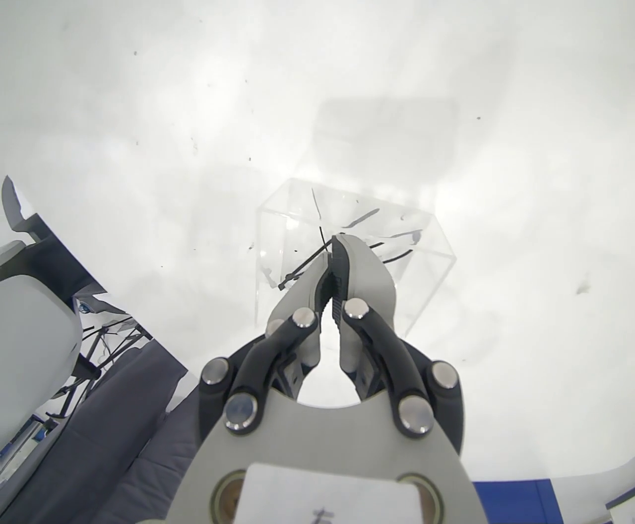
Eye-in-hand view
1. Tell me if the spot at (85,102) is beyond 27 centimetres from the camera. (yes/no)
No
